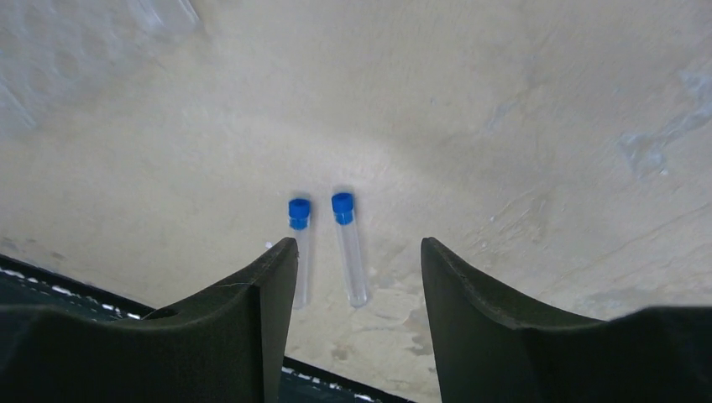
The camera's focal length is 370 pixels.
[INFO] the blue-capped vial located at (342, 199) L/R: Left.
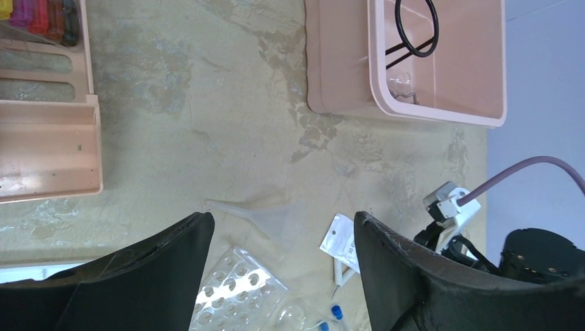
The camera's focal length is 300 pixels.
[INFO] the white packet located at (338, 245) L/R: Right.
